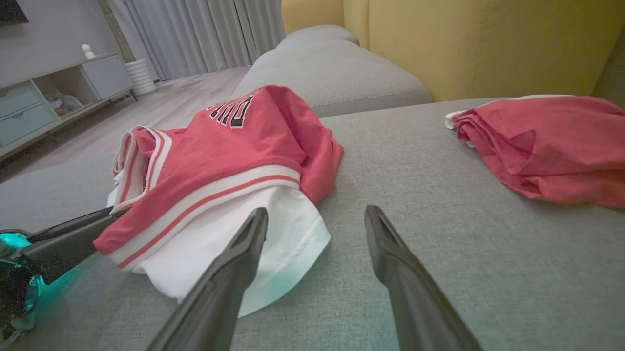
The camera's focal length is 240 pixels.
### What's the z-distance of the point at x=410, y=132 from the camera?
Looks like 29.0 cm.

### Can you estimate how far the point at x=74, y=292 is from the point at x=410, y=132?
I'd say 35.3 cm.

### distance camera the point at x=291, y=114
Depth: 20.6 cm.

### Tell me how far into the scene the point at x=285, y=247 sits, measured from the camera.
It's roughly 15.2 cm from the lens.

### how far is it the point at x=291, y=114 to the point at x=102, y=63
Somewhere around 299.4 cm.

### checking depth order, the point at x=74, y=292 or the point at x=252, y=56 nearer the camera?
The closer one is the point at x=74, y=292.

